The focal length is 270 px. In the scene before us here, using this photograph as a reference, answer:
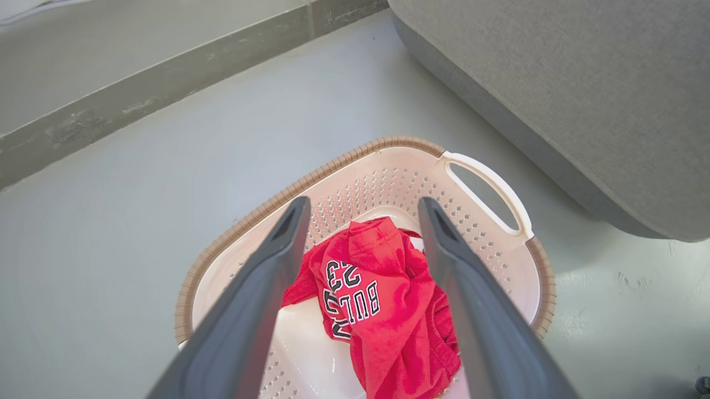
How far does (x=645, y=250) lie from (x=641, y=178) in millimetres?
232

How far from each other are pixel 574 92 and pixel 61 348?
64.9 centimetres

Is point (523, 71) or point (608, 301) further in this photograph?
point (608, 301)

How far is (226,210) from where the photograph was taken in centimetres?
38.4

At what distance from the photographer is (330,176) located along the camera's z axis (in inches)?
10.38

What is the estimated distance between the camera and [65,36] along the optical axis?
415 mm

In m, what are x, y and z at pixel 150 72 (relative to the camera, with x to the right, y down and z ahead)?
(-0.305, -0.178, 0.397)

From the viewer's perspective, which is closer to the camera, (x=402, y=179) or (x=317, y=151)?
(x=402, y=179)

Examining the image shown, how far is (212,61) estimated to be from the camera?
44.3cm

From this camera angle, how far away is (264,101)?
0.467 meters

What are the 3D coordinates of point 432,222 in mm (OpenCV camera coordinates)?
(25, 10, 88)

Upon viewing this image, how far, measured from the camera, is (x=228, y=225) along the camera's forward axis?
0.376 meters

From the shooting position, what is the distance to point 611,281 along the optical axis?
376 mm

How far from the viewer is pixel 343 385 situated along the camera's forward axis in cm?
30.0

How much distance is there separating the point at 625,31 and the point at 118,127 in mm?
644

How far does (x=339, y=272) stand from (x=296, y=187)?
0.086 meters

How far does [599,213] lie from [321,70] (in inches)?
19.14

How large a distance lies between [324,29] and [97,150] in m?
0.444

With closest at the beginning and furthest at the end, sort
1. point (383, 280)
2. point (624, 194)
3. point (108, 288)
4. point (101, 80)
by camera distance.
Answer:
point (383, 280) < point (624, 194) < point (108, 288) < point (101, 80)

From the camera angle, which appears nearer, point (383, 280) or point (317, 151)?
point (383, 280)

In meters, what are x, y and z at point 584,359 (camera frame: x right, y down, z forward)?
(0.297, 0.219, 0.333)

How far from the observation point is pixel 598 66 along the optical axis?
0.245m

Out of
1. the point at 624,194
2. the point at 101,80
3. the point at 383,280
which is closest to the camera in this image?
the point at 383,280
